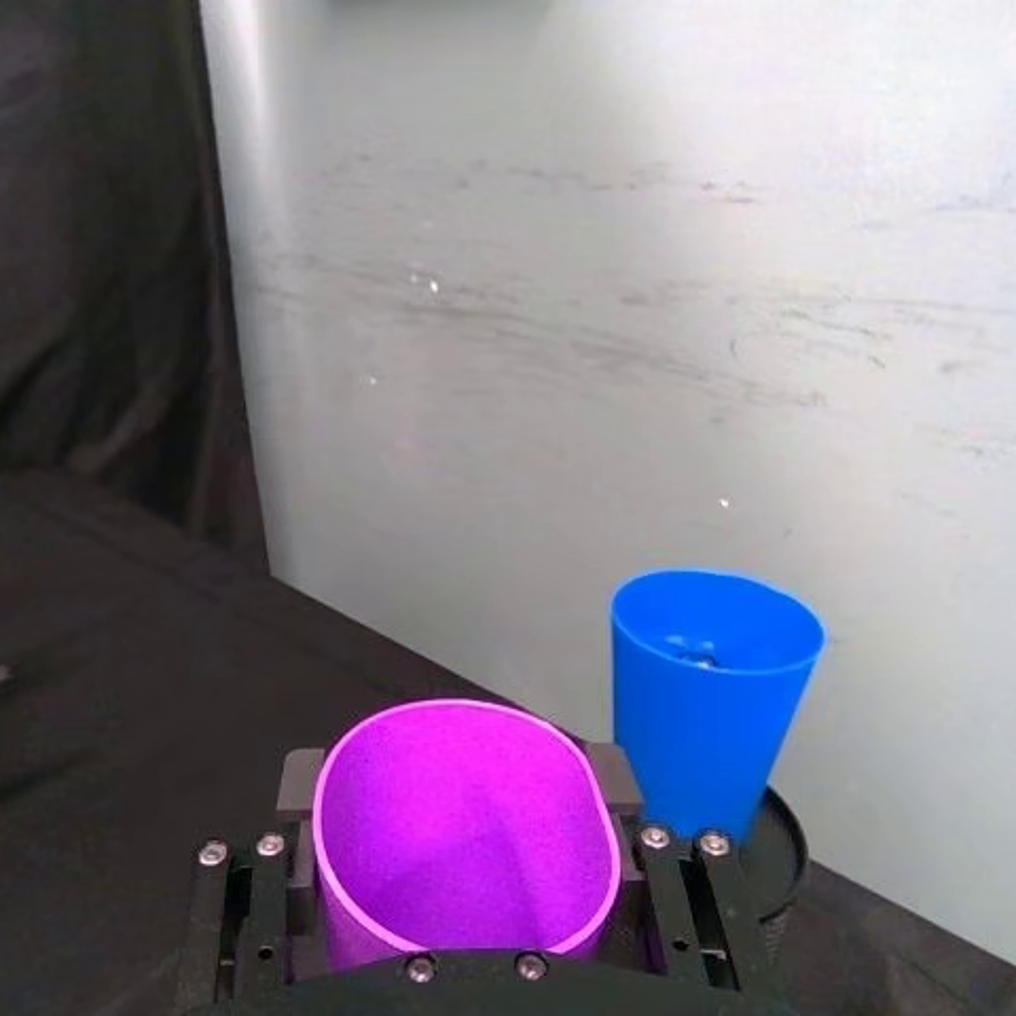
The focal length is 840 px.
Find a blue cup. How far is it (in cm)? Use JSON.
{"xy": [712, 682], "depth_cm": 23.3}
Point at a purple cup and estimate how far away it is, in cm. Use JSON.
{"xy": [458, 832], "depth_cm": 16.8}
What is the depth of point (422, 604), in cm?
99.8
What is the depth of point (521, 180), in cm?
73.5
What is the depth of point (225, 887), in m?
0.133
